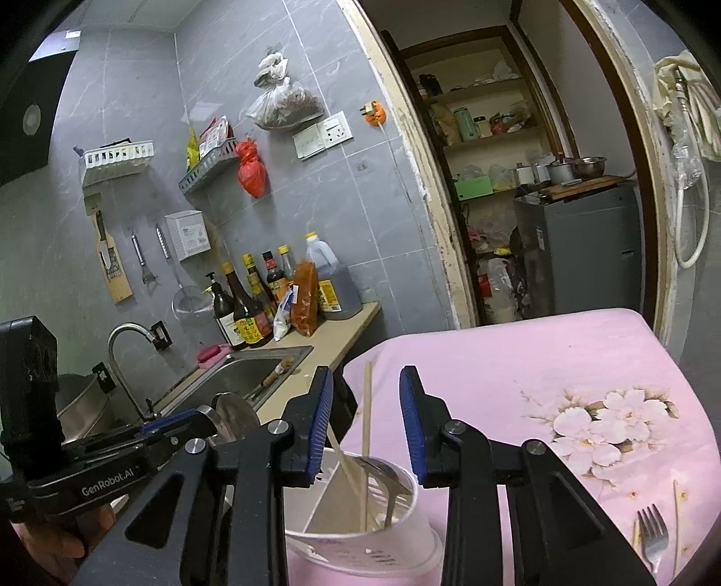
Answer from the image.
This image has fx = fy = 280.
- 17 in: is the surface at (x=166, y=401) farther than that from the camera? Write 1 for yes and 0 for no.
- 1
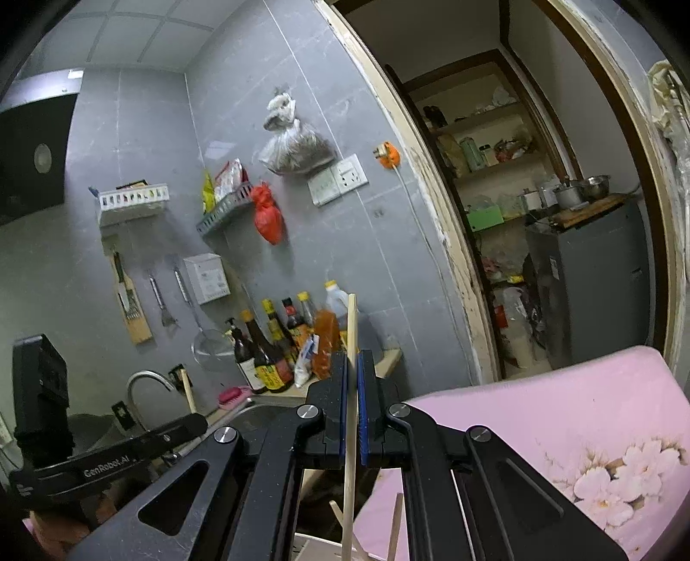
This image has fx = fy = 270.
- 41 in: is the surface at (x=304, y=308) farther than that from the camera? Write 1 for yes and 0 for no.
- 0
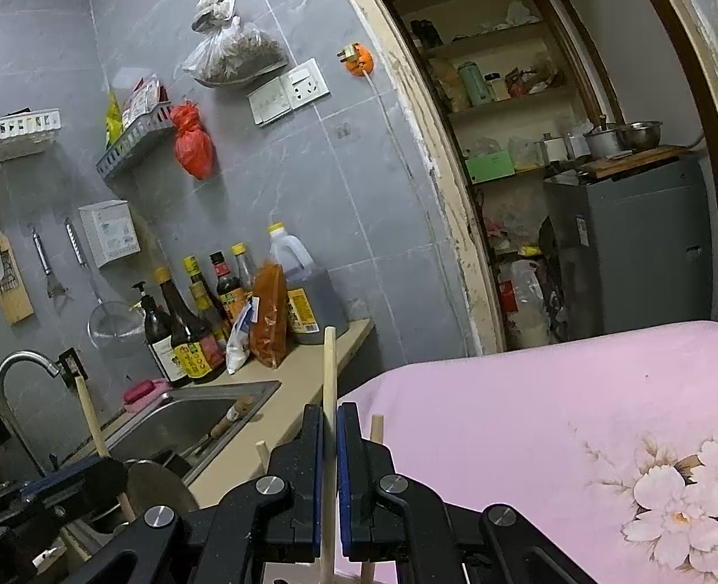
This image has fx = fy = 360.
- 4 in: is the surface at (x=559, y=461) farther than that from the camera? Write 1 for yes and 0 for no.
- 1
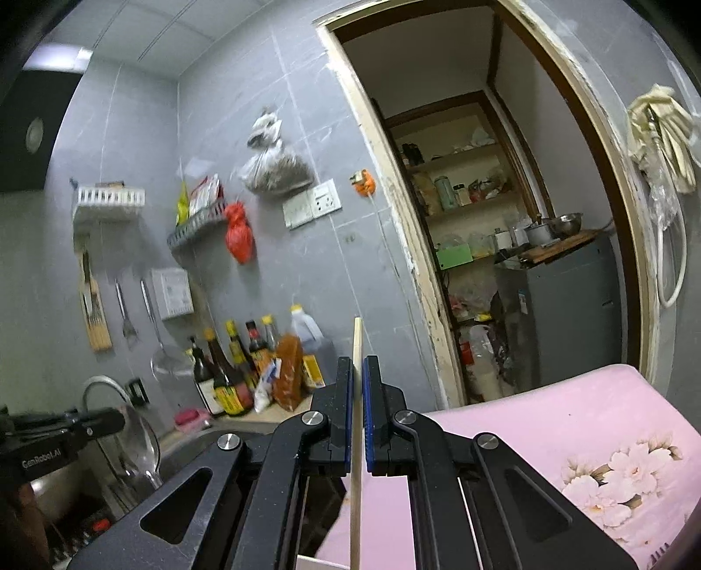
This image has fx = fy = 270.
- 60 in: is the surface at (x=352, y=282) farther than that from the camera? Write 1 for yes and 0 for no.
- 0
